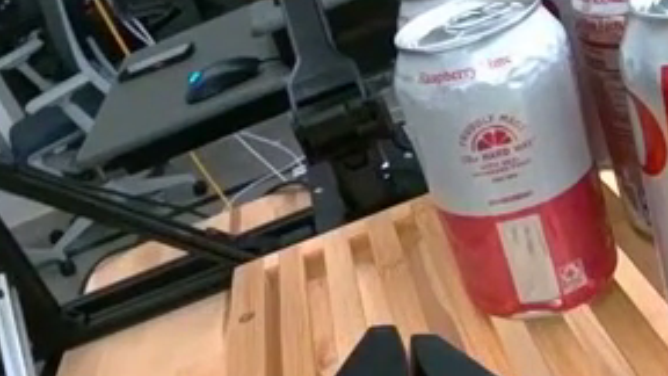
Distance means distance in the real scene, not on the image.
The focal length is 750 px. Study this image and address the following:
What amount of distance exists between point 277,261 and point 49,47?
11.115 feet

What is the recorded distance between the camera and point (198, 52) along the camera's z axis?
4.824ft

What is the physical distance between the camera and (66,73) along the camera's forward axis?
3201mm

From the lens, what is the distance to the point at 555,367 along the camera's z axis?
27.9 cm

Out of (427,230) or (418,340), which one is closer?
(418,340)

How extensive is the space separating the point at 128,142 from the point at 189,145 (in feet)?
0.300

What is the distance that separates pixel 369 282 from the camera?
1.250 ft

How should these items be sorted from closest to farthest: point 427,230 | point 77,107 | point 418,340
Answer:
1. point 418,340
2. point 427,230
3. point 77,107

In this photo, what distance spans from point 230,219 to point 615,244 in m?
0.644

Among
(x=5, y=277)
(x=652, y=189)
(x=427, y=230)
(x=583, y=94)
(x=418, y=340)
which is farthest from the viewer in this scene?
(x=5, y=277)

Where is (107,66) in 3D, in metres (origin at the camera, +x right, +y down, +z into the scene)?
(-0.916, -0.491, 3.103)

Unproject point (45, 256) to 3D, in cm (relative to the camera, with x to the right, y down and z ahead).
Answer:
(-126.5, 30.3, 331.1)

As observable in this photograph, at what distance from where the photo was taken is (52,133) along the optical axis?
308.6cm

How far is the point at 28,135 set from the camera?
310.5cm

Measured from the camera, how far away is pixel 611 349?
0.277 meters

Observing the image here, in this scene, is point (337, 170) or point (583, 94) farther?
point (337, 170)

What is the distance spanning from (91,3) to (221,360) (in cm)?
290.9

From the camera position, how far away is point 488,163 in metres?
0.266

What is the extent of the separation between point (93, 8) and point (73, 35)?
206 millimetres

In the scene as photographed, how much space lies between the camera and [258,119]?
1140mm

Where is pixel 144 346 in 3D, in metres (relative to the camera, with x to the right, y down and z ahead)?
(-0.187, 0.158, 0.740)

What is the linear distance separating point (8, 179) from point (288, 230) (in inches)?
11.07

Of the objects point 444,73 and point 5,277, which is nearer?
point 444,73
